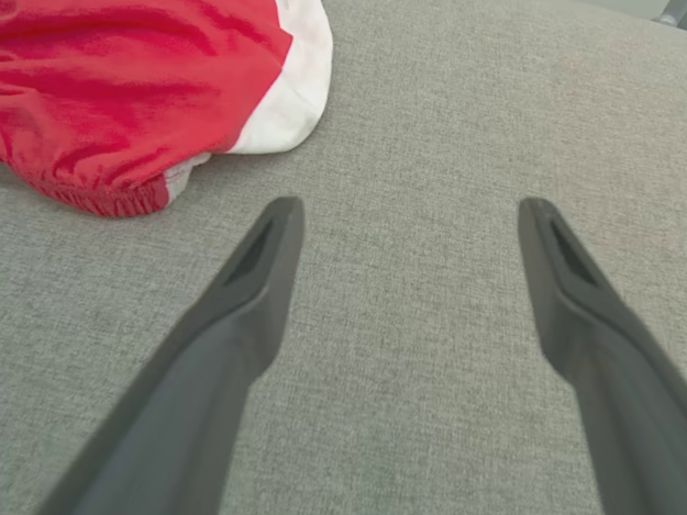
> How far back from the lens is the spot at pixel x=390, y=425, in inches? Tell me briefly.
The distance between the lens and the spot at pixel x=390, y=425 is 7.4in.
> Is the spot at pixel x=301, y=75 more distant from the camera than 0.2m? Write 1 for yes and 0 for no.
1
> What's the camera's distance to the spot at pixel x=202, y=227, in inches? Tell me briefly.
From the lens, the spot at pixel x=202, y=227 is about 8.6in away.
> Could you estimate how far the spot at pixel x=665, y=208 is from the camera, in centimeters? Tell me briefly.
The spot at pixel x=665, y=208 sits 24.7cm from the camera.
